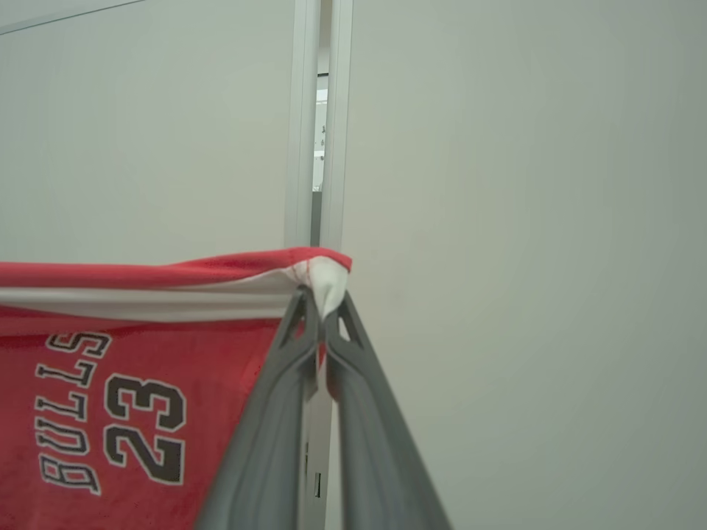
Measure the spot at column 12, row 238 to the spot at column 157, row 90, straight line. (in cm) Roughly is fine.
My estimate is 41 cm.
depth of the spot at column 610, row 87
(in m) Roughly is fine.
Estimated at 0.49 m.
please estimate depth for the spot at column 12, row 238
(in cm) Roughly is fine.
Roughly 62 cm from the viewpoint.
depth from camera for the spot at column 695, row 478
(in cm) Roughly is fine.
About 45 cm from the camera.
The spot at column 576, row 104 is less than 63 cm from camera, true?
yes
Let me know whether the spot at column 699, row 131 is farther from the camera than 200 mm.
yes
